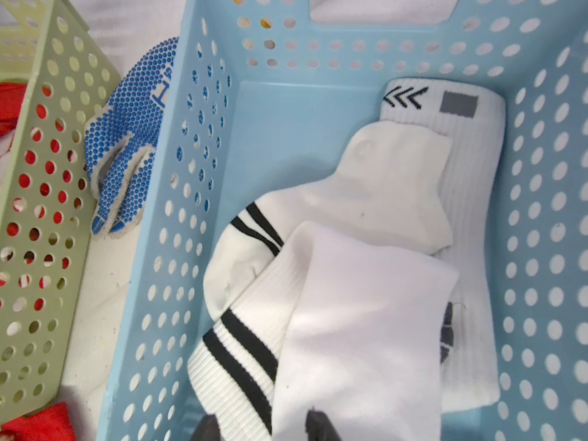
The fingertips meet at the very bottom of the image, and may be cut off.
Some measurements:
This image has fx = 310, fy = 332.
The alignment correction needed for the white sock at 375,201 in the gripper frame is 73 millimeters right and 30 millimeters up.
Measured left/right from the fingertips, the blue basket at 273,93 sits 8 millimeters right.
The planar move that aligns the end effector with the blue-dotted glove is 116 millimeters left and 61 millimeters up.
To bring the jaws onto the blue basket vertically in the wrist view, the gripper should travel 87 millimeters up.
